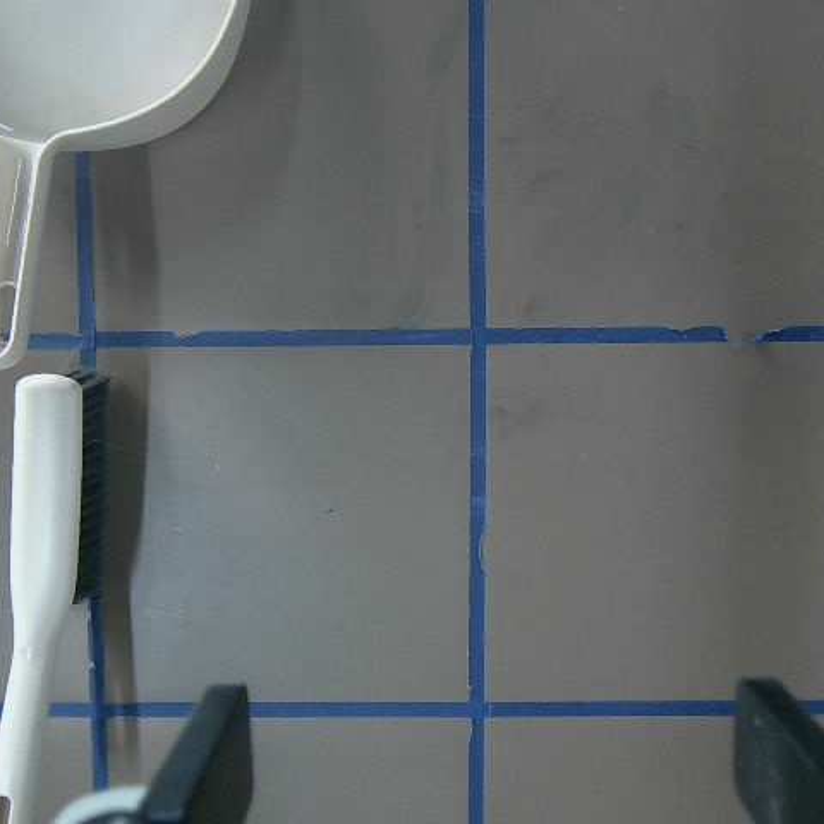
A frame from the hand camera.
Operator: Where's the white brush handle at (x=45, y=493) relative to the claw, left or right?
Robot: left
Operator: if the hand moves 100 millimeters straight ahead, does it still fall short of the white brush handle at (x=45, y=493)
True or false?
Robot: True.
